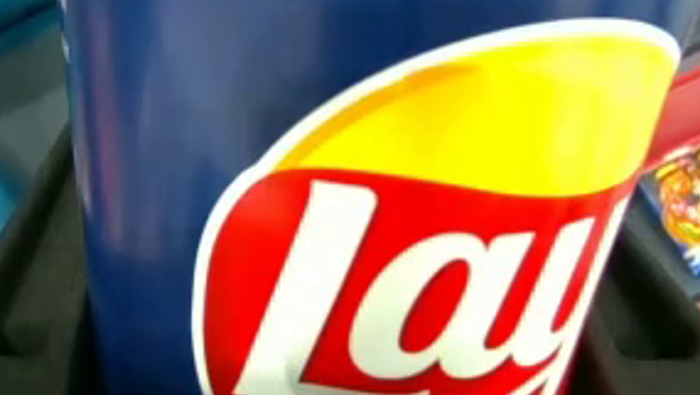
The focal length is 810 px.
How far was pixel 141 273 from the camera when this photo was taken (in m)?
0.064

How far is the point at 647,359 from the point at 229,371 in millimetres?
41

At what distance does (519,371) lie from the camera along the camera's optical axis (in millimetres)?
70

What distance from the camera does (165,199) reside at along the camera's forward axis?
59 mm

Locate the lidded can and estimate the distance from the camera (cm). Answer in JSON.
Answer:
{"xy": [389, 62], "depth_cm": 5.2}

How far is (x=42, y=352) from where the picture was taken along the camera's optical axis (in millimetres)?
73

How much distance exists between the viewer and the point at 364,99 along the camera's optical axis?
53mm

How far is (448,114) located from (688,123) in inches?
12.84

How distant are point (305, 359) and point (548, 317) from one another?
0.020 meters

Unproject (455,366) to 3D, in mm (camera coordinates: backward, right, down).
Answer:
(-67, 8, 13)

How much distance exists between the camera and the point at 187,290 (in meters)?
0.063

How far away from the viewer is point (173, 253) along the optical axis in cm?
6.2

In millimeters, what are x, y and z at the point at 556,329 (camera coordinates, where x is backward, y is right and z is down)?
(-69, 17, 11)

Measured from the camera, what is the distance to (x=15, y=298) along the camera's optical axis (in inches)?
3.11
